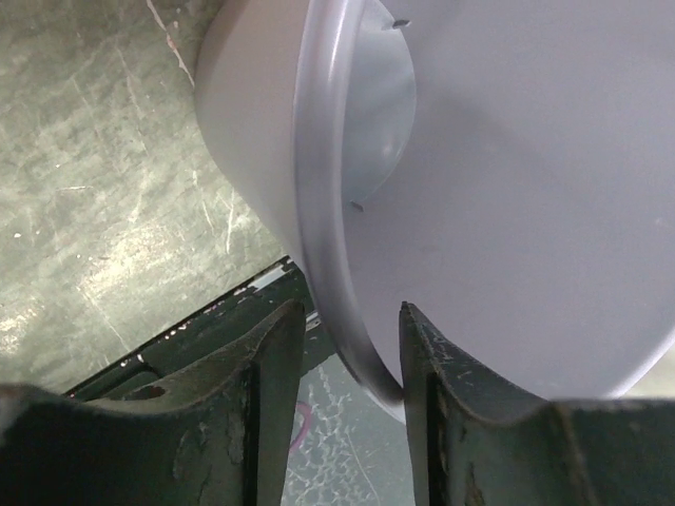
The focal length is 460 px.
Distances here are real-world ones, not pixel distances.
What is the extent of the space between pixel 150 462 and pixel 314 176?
0.07 m

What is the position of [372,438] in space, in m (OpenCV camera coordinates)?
(0.042, 0.218, 0.532)

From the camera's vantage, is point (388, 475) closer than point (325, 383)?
No

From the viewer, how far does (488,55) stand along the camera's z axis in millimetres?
301

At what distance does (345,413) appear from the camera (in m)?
0.50

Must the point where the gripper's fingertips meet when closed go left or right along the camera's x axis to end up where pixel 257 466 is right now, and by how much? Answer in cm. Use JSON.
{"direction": "left", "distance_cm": 2.0}

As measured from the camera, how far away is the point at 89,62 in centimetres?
30.0

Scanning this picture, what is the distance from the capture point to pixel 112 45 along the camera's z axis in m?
0.30

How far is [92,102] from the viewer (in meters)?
0.31

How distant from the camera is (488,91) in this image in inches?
12.18

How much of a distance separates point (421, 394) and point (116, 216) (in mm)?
313

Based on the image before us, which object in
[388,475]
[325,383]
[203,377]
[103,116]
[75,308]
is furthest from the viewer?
[388,475]

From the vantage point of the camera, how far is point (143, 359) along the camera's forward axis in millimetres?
378

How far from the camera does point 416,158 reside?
0.38 metres

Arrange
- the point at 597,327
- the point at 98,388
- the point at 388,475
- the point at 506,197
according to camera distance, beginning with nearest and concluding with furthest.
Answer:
the point at 597,327, the point at 506,197, the point at 98,388, the point at 388,475

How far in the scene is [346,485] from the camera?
538mm

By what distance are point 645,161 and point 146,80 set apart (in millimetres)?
315

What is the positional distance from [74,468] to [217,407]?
0.100 ft

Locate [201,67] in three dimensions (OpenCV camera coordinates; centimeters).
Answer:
(-8.9, -12.2, 30.7)

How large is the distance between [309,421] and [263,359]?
415 mm

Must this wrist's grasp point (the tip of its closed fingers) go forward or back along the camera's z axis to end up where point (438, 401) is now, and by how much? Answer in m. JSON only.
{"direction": "back", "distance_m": 0.078}

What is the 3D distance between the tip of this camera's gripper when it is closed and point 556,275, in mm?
153

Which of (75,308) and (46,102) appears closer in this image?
(46,102)

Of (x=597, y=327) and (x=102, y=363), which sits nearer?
(x=597, y=327)

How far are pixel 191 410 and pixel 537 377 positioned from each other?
7.60 inches

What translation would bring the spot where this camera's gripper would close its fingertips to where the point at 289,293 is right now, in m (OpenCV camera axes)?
(-0.047, 0.019, 0.272)

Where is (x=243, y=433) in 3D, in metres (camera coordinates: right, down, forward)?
(-0.016, 0.031, 0.078)
